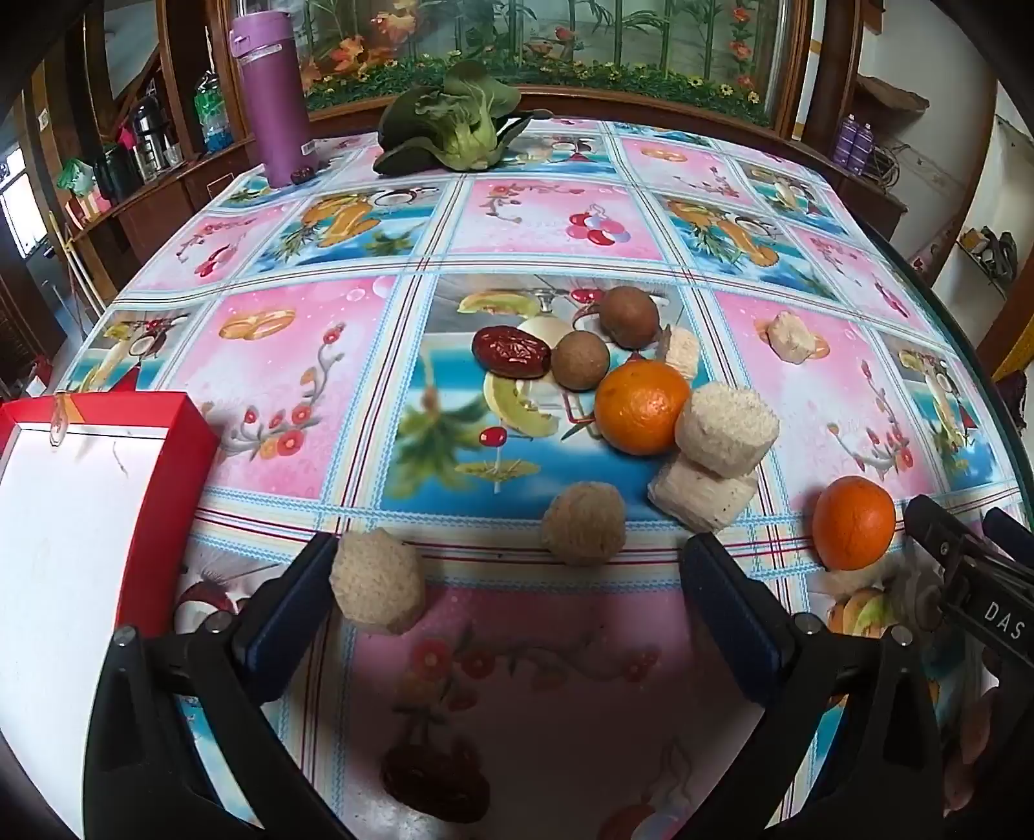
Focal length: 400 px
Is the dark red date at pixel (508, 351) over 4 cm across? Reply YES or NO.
NO.
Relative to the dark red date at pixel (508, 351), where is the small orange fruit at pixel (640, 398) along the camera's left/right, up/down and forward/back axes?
Right 4.0 cm, down 1.9 cm, back 3.0 cm.
